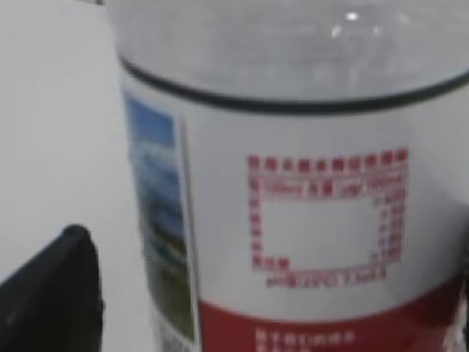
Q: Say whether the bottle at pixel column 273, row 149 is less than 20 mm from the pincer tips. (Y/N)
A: N
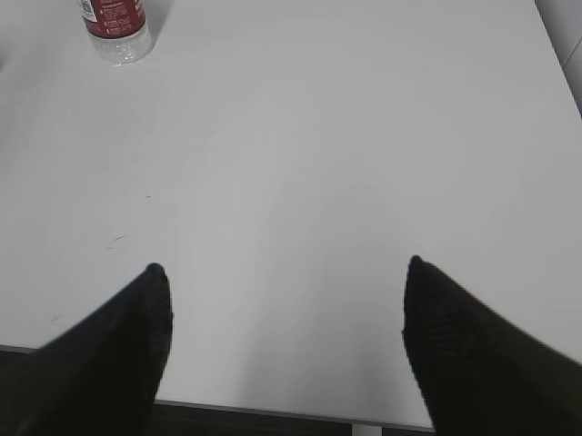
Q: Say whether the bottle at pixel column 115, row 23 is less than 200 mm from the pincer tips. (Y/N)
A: N
